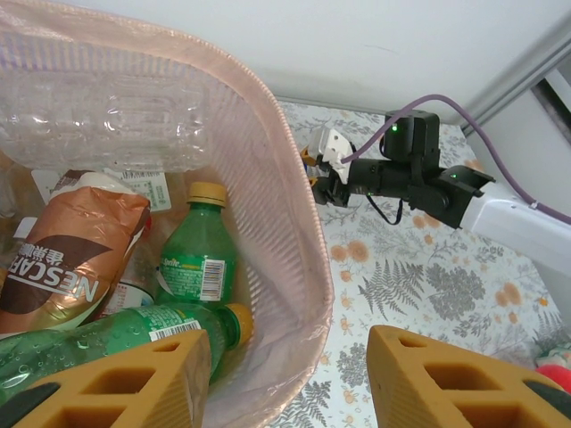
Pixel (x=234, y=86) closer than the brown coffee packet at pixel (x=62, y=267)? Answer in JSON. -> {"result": false}
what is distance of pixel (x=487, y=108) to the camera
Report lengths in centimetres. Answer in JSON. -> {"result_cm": 91.5}
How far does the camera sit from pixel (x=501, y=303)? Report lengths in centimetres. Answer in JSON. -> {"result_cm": 67.7}
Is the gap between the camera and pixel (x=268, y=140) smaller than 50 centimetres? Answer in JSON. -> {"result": true}
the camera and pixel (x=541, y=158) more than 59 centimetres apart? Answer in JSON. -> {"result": true}
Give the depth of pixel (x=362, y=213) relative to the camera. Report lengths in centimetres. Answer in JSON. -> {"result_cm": 64.5}
